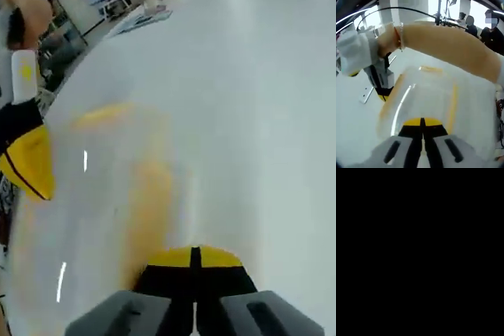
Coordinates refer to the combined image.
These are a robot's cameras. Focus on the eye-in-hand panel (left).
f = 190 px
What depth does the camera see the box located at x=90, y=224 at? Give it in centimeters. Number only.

18.8

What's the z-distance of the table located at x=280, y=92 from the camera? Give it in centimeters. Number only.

17.0

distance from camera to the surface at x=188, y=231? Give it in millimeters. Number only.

147

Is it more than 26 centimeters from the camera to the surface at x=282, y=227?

no

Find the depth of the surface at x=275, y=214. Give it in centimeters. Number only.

12.5

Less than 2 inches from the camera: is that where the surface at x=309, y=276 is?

no

